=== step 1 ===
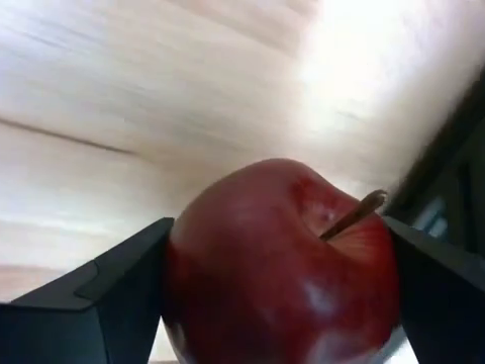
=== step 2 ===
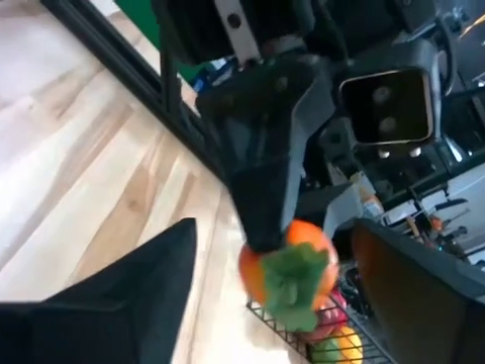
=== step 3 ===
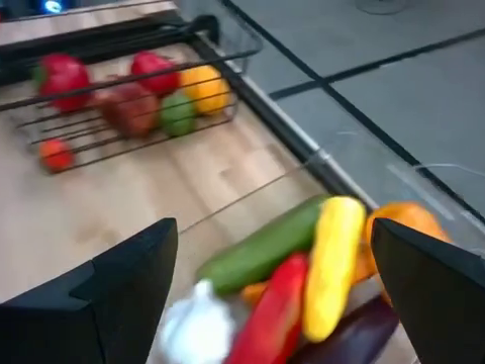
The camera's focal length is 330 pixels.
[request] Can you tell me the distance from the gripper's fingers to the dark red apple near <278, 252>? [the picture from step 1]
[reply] approx. 1.5 inches
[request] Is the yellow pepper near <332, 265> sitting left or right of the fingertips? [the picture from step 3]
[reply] right
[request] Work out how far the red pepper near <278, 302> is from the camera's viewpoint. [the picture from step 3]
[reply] approx. 10.1 inches
